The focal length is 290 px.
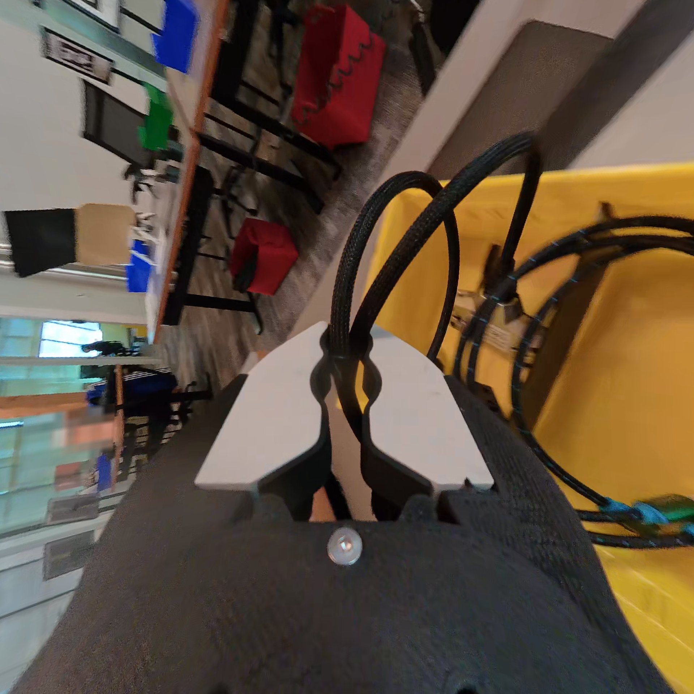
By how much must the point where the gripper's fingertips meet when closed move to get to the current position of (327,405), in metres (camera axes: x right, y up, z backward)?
(-0.031, -0.105, -0.334)

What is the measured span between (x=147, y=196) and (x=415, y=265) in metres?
2.281

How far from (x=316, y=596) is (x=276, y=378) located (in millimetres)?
59

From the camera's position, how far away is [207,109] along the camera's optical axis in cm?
335.2

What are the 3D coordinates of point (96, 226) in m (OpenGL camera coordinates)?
(-1.178, 0.566, -1.368)

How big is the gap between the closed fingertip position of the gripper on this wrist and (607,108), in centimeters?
27.6

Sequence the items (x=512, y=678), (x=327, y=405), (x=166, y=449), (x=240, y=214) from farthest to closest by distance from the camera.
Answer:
(x=240, y=214) → (x=327, y=405) → (x=166, y=449) → (x=512, y=678)

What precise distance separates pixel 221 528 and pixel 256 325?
2333 millimetres

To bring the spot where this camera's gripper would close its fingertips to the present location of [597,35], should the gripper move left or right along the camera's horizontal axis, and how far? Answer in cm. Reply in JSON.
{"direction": "right", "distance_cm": 19.7}

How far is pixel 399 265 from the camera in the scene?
10.5 centimetres

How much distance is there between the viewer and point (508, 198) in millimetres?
193

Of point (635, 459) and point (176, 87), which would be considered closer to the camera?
point (635, 459)

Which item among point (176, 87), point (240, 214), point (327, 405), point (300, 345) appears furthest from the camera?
point (240, 214)

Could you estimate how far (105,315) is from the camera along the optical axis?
160.57 inches

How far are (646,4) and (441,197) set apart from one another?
0.935 ft

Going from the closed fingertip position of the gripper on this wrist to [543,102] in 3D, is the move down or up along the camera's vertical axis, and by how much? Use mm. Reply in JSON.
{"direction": "up", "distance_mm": 205}

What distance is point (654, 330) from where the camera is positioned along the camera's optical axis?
0.200m

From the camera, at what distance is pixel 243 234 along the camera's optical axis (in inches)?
73.76

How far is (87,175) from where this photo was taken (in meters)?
3.323

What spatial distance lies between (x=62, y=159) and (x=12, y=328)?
8.688 feet

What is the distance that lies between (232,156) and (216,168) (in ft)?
6.831

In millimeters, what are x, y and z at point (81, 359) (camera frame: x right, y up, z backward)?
(-4061, -191, -4454)

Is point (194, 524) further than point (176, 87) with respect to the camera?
No

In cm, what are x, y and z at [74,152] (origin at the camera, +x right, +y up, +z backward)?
(-293.6, 209.9, -313.9)

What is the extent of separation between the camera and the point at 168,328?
4.859 meters

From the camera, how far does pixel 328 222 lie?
1.659 meters

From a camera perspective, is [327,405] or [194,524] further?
[327,405]
